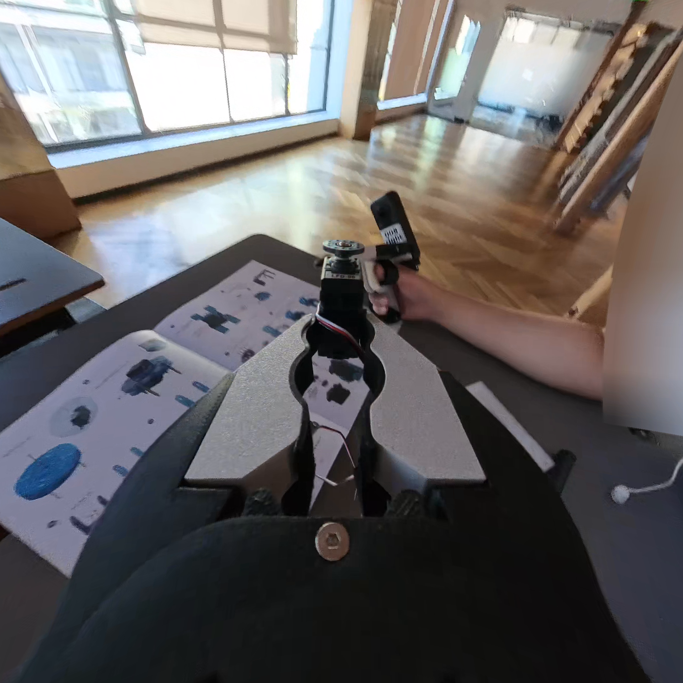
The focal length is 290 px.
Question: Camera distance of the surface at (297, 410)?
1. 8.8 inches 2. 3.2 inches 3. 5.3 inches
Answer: 2.

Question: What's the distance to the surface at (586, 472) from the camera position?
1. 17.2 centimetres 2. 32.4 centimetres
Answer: 2.

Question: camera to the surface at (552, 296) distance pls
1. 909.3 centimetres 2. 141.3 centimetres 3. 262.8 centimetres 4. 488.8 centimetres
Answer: 3.

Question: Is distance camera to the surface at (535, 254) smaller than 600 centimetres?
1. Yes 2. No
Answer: 1.

